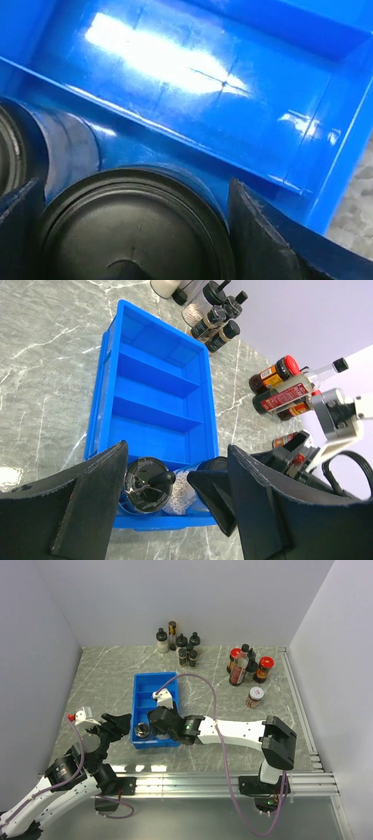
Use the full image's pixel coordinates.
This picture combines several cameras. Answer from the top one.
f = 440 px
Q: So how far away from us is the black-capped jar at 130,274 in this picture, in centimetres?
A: ~11.2cm
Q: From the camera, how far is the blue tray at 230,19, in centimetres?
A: ~27.2cm
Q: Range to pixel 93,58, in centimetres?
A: ~27.7cm
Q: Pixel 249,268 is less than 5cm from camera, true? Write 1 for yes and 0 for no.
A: 0
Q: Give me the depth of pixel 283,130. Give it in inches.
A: ~10.6in
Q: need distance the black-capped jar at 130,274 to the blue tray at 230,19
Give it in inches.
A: ~7.8in
